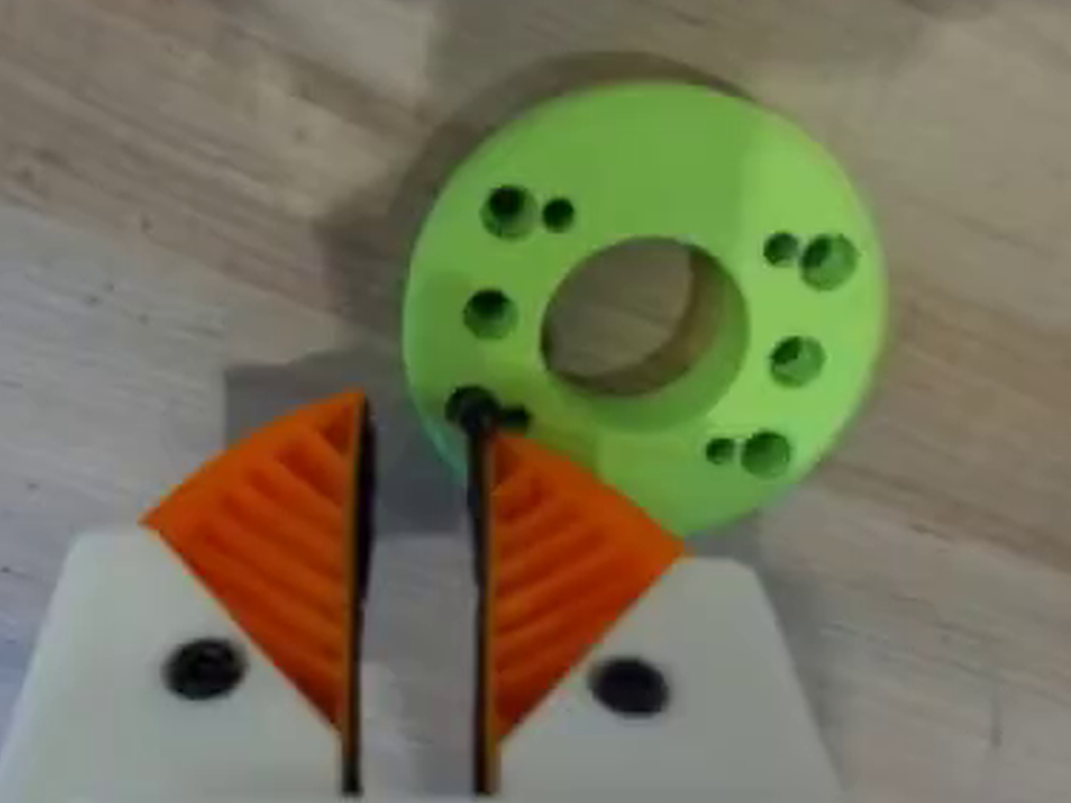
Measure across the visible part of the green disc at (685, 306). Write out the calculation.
True size ≈ 8.9 cm
Opposite edges: (426, 225), (872, 366)
Size in the image = √((872 − 426)² + (366 − 225)²) = 468 px
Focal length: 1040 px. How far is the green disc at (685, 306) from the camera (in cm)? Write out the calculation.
Depth = focal length × true size / size in the image = 1040 × 8.9 / 468 = 19.8 cm
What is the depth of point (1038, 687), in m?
0.243
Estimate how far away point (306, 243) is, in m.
0.213
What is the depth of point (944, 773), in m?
0.251
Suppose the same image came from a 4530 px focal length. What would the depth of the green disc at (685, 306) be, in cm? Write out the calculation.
Depth = focal length × true size / size in the image = 4530 × 8.9 / 468 = 86.1 cm
